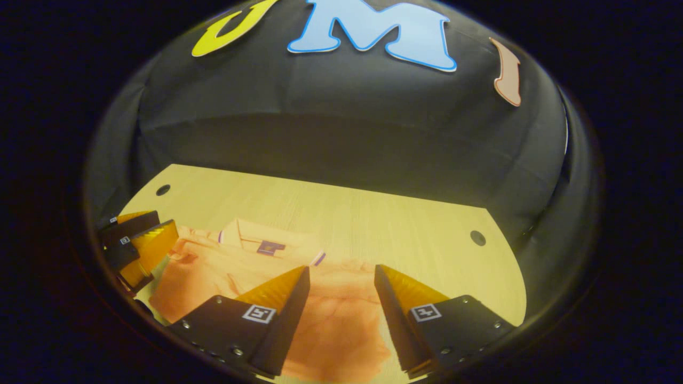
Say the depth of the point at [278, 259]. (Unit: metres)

0.213 m

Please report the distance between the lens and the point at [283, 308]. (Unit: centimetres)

7.2 cm

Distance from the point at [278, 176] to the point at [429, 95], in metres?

0.404 m

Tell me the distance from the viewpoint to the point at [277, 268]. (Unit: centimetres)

20.0 cm

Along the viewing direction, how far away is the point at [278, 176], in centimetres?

40.0 cm

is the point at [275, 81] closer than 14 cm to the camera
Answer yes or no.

No

